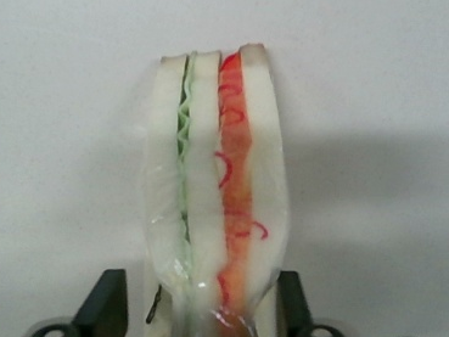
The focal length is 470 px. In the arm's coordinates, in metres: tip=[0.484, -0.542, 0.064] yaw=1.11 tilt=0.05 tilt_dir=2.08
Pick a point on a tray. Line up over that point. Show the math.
Tray: at (433, 1)
Where the gripper would land: (203, 292)
Error right in the picture ~ 0.100 m
Error up in the picture ~ 0.107 m
Picture right, in the arm's axes = (cos(yaw), sin(yaw)) = (cos(1.11), sin(1.11)) = (0.445, 0.896)
Picture up, in the arm's axes = (-sin(yaw), cos(yaw)) = (-0.896, 0.445)
Move = error right * picture right + error up * picture up = 0.100 * (0.445, 0.896) + 0.107 * (-0.896, 0.445) = (-0.051, 0.137) m
New position = tip + move = (0.484, -0.542) + (-0.051, 0.137) = (0.433, -0.405) m
Distance to move = sqrt((-0.051)**2 + 0.137**2) = 0.146 m
Lined up before moving (within 0.02 m)? 0.146 >= 0.02, so no
